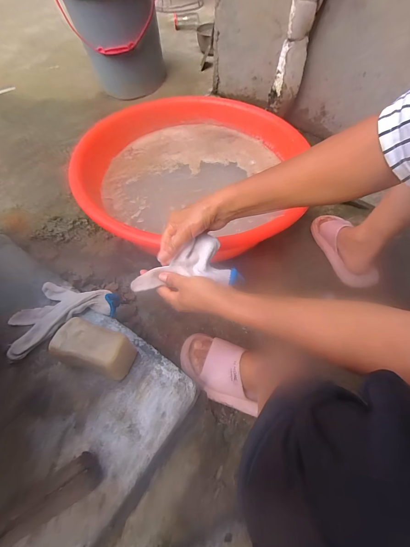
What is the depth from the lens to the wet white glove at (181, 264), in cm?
38.9
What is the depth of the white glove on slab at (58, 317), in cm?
45.3
